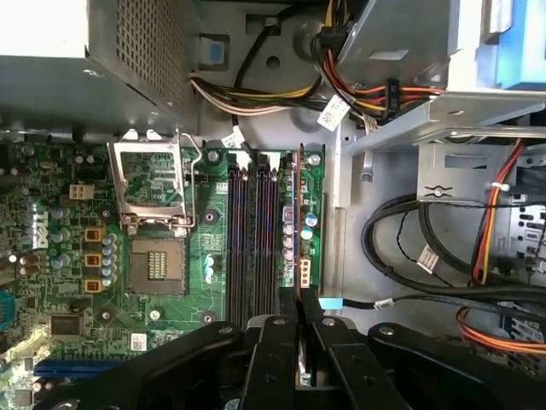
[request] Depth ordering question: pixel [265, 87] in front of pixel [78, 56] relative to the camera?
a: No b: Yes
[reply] a
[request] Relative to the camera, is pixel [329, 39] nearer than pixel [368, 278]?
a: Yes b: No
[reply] a
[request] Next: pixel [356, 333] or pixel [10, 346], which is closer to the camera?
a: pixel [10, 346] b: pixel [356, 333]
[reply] b
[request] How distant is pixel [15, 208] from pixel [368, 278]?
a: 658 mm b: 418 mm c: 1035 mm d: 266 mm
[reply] d
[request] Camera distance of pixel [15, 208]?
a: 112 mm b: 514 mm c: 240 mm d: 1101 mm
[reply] c
